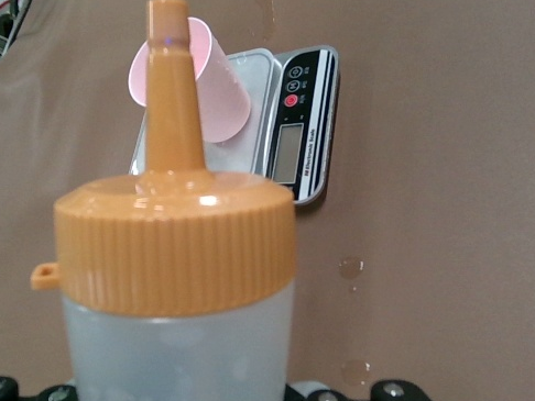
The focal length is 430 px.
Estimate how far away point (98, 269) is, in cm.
6.6
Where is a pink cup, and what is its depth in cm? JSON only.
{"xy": [222, 97], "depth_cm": 32.3}
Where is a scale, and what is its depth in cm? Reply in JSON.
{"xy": [284, 143], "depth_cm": 35.7}
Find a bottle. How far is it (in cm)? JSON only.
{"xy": [174, 271], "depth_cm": 6.5}
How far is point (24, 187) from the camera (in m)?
0.588
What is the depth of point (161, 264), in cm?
6.4
